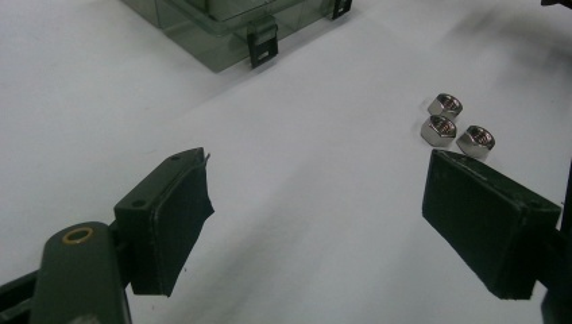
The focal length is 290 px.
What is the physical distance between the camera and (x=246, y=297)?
0.135 metres

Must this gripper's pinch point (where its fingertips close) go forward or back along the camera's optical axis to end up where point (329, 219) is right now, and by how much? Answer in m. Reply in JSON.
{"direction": "forward", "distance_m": 0.054}

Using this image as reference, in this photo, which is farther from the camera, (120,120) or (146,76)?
(146,76)

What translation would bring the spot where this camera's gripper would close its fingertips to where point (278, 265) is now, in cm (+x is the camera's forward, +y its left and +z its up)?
(3.4, 1.4, -4.9)

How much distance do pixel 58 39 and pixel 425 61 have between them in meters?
0.302

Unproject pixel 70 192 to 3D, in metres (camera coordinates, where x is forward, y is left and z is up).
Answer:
(0.146, 0.108, -0.015)

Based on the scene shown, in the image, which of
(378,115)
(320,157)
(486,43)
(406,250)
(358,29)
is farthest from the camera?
(486,43)

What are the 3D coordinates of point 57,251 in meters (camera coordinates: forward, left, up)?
(0.059, 0.047, -0.018)

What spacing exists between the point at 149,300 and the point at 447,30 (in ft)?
1.218

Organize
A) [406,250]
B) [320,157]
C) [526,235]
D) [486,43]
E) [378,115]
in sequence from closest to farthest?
[526,235], [406,250], [320,157], [378,115], [486,43]

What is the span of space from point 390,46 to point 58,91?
0.271 meters

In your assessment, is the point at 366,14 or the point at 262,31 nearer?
the point at 262,31

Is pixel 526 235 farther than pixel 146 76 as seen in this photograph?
No

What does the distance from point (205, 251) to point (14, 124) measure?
130 millimetres

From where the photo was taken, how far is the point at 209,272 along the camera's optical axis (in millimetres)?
138

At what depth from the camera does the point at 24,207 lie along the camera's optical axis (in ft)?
0.454

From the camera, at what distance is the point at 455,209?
0.281 ft

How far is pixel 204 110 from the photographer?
0.632 ft

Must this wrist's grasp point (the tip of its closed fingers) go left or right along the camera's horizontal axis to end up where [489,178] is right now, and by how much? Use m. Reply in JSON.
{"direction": "right", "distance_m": 0.044}

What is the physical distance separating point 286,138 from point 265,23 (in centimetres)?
8.3

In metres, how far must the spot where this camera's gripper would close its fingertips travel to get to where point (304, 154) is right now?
0.076

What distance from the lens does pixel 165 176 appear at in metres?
0.081

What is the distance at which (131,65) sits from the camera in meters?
0.203

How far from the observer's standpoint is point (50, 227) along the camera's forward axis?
0.135 metres

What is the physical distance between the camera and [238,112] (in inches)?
7.76

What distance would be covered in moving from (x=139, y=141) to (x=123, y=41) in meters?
0.096

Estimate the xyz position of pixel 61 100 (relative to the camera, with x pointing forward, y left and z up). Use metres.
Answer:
(0.176, 0.136, 0.037)
